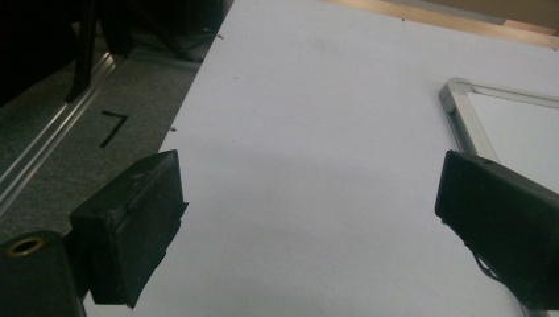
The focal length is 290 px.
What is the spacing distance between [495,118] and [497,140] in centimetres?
2.9

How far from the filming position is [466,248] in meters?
0.170

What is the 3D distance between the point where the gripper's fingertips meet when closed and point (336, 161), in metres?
0.089

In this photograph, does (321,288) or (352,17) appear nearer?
(321,288)

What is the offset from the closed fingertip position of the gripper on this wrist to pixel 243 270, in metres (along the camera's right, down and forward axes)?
(-0.028, 0.053, 0.030)

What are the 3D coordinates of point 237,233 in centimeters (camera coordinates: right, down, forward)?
(-2.2, 4.0, 15.3)

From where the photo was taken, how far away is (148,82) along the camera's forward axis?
1.116 metres

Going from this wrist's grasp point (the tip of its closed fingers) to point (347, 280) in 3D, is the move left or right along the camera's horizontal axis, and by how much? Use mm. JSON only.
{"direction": "right", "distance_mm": 25}

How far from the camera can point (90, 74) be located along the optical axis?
1.004 metres

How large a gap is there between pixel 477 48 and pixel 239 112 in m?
0.322

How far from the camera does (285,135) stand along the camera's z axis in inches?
8.04

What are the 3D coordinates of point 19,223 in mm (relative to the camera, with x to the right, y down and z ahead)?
(-662, 165, 722)

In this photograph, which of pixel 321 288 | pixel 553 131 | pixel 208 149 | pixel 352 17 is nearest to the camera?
pixel 321 288

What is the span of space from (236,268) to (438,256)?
0.115 m

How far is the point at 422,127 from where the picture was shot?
23.5cm

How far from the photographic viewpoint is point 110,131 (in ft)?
3.091

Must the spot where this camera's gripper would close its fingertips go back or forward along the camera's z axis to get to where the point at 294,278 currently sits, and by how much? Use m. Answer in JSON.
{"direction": "forward", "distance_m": 0.032}

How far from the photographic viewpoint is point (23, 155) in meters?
0.839

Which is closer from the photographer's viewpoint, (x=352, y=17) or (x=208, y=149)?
(x=208, y=149)

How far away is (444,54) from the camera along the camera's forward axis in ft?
1.062

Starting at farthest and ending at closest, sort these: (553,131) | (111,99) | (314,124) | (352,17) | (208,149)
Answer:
(111,99)
(352,17)
(553,131)
(314,124)
(208,149)

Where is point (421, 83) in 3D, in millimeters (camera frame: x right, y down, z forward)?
(137, -73, 276)

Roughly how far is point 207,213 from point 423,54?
294 mm

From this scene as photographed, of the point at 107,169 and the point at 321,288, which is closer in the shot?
the point at 321,288

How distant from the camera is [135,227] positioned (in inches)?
2.52

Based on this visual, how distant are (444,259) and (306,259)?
0.082 meters

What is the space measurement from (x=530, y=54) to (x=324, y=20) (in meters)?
0.269
